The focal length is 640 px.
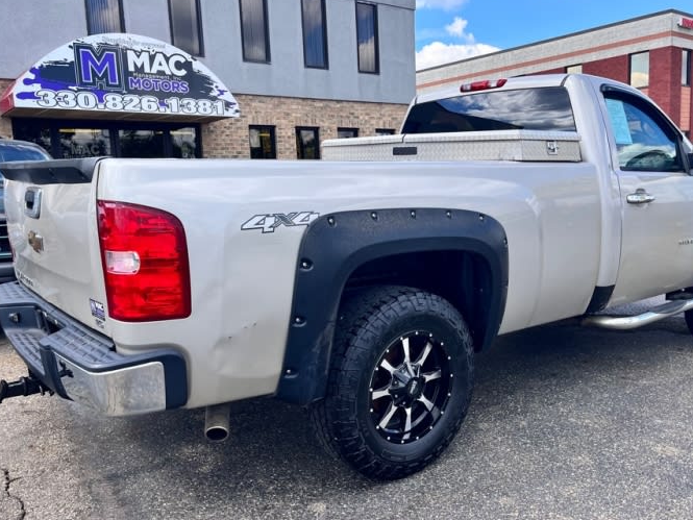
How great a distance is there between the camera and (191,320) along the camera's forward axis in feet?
7.45

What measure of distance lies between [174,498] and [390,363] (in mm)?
1105

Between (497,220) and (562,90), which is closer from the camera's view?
(497,220)

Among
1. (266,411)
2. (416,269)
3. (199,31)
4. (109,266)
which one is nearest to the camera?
(109,266)

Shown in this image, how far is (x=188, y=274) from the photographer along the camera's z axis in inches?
88.0

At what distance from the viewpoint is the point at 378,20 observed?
55.2 feet

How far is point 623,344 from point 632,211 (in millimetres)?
1673

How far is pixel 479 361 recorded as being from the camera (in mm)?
4662

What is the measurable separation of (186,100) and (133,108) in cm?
106

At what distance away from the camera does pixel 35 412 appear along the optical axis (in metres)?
3.87

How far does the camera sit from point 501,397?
12.7ft

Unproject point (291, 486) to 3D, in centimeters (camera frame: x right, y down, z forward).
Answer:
(-25, 102, 287)

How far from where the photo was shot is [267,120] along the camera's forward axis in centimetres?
1520

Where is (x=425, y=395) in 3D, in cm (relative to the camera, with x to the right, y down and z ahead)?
(37, 64, 299)

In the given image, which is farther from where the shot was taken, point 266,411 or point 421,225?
point 266,411

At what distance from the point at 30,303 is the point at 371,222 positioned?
175cm

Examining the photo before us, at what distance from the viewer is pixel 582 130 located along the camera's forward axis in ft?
12.1

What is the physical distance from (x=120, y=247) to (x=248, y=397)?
2.47 ft

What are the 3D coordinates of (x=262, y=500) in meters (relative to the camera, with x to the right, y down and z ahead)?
(-0.36, 1.04, 2.76)

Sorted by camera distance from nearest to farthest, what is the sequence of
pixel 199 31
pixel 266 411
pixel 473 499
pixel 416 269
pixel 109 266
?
pixel 109 266 → pixel 473 499 → pixel 416 269 → pixel 266 411 → pixel 199 31

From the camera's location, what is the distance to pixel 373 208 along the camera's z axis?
264 centimetres

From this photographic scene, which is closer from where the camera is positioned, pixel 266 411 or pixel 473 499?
pixel 473 499

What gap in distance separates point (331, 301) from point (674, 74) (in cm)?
2991
